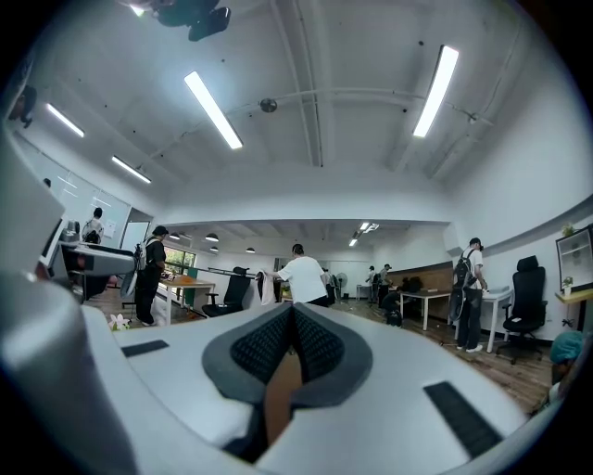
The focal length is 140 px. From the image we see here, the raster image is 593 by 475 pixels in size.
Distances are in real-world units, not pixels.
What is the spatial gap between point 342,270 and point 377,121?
17.306 feet

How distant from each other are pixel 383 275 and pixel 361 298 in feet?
5.09

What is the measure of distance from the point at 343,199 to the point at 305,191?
765 mm

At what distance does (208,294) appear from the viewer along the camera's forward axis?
2.00 meters

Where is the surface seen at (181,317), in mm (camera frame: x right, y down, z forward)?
(-2225, 1662, 2055)

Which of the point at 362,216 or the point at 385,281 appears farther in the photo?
the point at 385,281

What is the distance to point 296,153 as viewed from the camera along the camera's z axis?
9.002 ft

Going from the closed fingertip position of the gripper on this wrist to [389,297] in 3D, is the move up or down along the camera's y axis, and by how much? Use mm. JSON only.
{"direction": "down", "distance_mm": 1753}

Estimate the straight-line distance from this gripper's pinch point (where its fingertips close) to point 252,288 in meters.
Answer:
2.47

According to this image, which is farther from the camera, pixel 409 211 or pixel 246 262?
pixel 246 262

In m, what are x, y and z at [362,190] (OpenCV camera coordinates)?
(1.331, -0.831, 2.486)

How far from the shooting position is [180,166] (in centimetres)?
314.7

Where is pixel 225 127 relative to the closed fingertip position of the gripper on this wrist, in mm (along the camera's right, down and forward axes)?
(-899, -1456, 1373)

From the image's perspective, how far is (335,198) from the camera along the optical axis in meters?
2.55

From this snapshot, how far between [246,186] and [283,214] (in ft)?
4.17

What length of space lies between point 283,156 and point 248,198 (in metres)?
1.22

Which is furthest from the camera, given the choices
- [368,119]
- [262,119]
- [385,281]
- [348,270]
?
[348,270]

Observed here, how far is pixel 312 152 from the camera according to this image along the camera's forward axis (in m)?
2.58

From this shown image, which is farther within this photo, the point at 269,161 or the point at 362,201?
the point at 269,161

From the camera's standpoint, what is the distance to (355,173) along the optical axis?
2618mm

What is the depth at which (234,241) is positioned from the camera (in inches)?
261.88

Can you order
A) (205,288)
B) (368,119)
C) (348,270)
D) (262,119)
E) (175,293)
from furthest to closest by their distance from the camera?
(348,270) → (175,293) → (205,288) → (262,119) → (368,119)

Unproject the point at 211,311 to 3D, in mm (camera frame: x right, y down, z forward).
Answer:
(-1218, 1151, 1736)

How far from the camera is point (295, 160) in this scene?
2.97m

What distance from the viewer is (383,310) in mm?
3882

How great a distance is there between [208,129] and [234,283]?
3085mm

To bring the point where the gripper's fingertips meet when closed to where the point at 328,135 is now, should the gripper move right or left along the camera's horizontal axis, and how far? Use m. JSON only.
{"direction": "right", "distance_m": 0.609}
